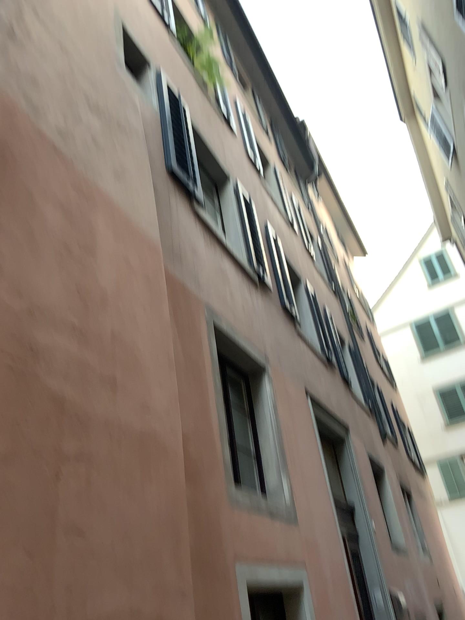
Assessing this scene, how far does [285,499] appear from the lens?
4250 millimetres

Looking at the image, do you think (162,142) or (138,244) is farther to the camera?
(162,142)

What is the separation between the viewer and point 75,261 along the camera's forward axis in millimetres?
2338

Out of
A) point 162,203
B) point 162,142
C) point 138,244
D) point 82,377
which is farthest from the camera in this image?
point 162,142

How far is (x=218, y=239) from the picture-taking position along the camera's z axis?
4.86m

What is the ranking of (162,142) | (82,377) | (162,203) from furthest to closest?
(162,142) > (162,203) > (82,377)

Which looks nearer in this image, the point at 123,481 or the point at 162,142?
the point at 123,481

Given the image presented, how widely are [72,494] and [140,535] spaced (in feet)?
1.37

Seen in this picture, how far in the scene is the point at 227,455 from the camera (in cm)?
371

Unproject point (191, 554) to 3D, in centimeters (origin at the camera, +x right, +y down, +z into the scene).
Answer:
(-20, 119, 251)

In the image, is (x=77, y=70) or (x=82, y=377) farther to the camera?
(x=77, y=70)

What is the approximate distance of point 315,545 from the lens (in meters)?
4.46

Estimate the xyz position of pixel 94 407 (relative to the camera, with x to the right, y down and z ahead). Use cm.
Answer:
(-56, 40, 209)

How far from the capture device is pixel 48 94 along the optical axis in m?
2.70

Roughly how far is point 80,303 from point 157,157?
2.11 m

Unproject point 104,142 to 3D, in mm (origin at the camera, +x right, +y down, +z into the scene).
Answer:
(-781, -1000, 3143)

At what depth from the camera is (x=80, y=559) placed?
5.70 feet

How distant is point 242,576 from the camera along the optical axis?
3.19m

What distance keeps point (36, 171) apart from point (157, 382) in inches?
44.9

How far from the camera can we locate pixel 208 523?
114 inches

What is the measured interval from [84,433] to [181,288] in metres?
1.79

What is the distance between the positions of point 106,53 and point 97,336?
99.2 inches

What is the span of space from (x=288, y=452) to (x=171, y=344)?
212cm
